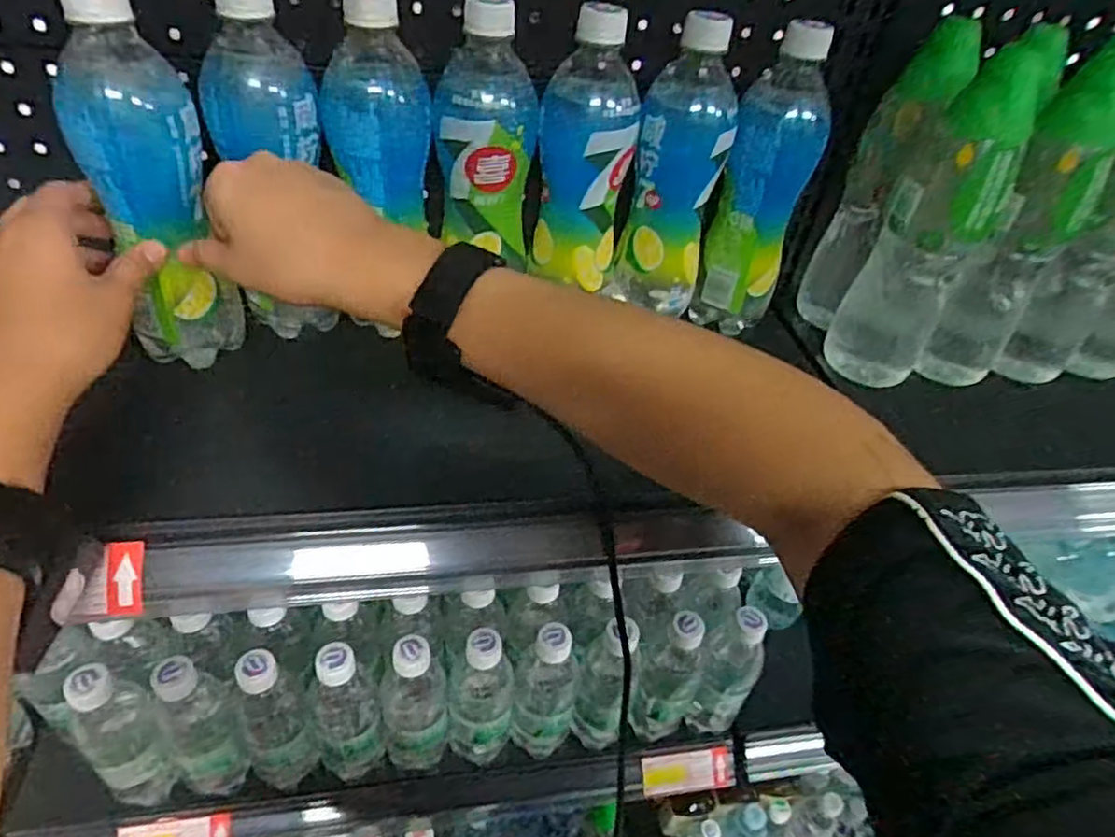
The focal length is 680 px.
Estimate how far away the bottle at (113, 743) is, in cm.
56.6
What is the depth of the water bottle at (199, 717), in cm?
57.8
